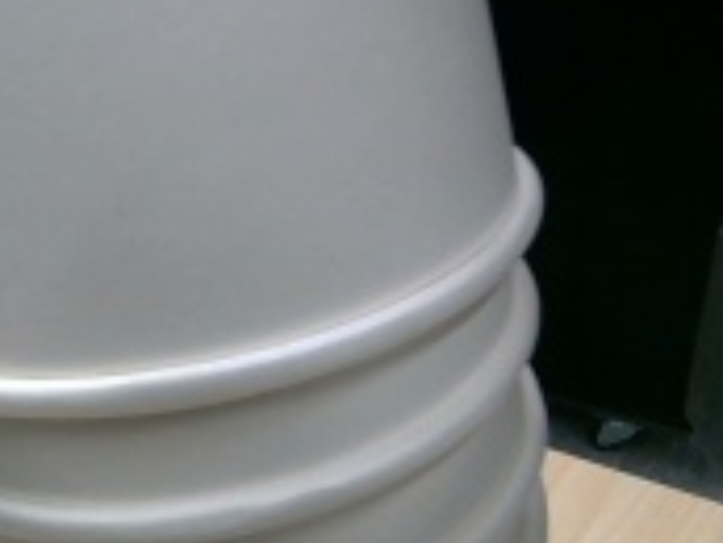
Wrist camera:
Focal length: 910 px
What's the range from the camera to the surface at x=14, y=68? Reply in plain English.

The camera is 5.8 centimeters from the surface at x=14, y=68.

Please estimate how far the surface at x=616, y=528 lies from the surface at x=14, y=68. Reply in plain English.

About 43.2 centimeters apart.

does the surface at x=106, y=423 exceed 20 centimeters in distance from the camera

No

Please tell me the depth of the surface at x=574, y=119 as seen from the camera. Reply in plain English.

Depth: 104.5 centimeters.

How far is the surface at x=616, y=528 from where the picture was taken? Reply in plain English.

I'd say 44.9 centimeters.

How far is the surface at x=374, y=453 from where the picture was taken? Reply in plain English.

Somewhere near 8.9 centimeters.

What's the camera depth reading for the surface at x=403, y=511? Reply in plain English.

About 9.4 centimeters.

